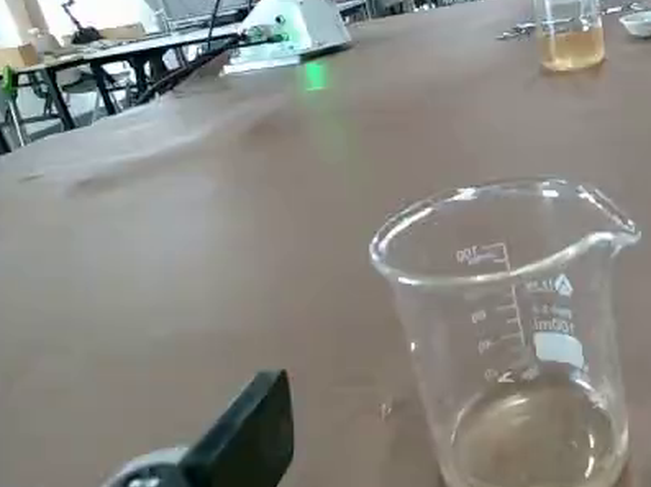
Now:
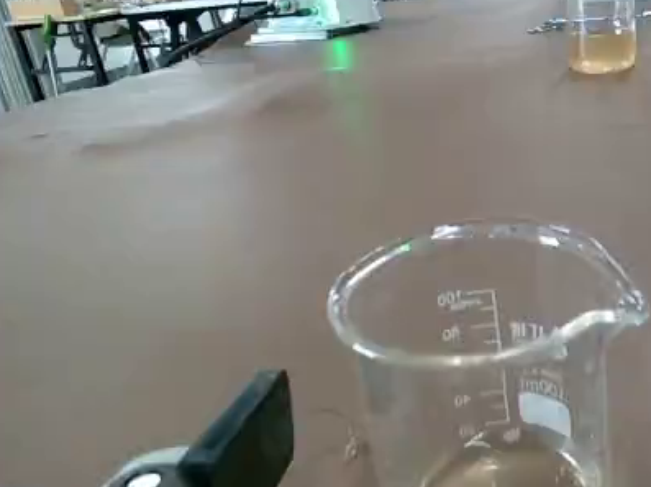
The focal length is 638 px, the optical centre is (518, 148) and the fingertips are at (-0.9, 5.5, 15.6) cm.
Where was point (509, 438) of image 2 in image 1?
[528, 376]
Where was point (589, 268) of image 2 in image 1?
[587, 209]
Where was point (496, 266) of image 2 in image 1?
[505, 222]
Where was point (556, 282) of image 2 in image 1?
[559, 228]
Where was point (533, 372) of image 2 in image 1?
[544, 310]
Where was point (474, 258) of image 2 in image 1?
[487, 217]
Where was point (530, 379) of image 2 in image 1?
[543, 319]
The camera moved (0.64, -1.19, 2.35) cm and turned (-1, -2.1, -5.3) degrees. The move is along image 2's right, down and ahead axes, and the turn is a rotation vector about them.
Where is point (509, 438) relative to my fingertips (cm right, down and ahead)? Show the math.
In image 1: (528, 376)
Lens distortion: small
Without the rotation = (528, 376) rotated by (1, 2.1, 5.3) degrees = (531, 365)
Shift in y = 365 - 438 = -73 px
Pixels from centre = 365 - 148 = 217 px
Depth = (focal length × move down - pixels from centre × move ahead) / shift = (638 × (-1.19) - 217 × 2.35) / (-73) = (-759.22 - 509.95) / (-73) = -1269.17 / (-73) = 17.4 cm
Right of the camera = (x - centre x) × depth / focal length = (509 - 518) × 17.4 / 638 = -0.2 cm
Down from the camera = (y - centre y) × depth / focal length = (438 - 148) × 17.4 / 638 = 7.9 cm
Offset = (right, down, depth) - fingertips = (-0.2, 7.9, 17.4) - (-0.9, 5.5, 15.6) = (0.7, 2.4, 1.8) cm
Between the fingers? no
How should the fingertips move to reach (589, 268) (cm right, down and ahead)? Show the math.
In image 1: (587, 209)
Lens distortion: small
Without the rotation = (587, 209) rotated by (1, 2.1, 5.3) degrees = (605, 205)
Shift in y = 205 - 268 = -63 px
Pixels from centre = 205 - 148 = 57 px
Depth = (focal length × move down - pixels from centre × move ahead) / shift = (638 × (-1.19) - 57 × 2.35) / (-63) = (-759.22 - 133.95) / (-63) = -893.17 / (-63) = 14.2 cm
Right of the camera = (x - centre x) × depth / focal length = (589 - 518) × 14.2 / 638 = 1.6 cm
Down from the camera = (y - centre y) × depth / focal length = (268 - 148) × 14.2 / 638 = 2.7 cm
Offset = (right, down, depth) - fingertips = (1.6, 2.7, 14.2) - (-0.9, 5.5, 15.6) = (2.5, -2.8, -1.4) cm
Between the fingers? no
